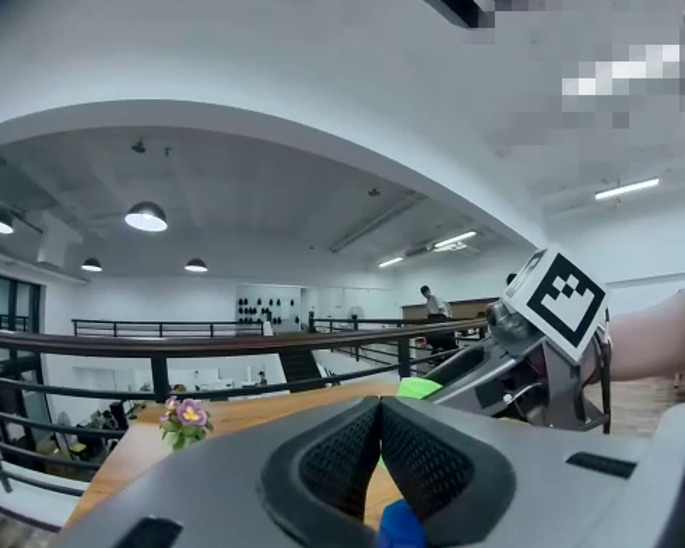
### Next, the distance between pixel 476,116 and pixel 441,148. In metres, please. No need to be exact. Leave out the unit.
1.27

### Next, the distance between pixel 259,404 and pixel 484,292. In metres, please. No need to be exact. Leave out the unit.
4.94

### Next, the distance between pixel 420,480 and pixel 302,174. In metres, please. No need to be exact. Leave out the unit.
3.69

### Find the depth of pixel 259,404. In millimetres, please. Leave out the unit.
651

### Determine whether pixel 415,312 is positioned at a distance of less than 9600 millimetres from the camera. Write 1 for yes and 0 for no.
1

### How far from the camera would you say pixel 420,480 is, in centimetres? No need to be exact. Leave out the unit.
6

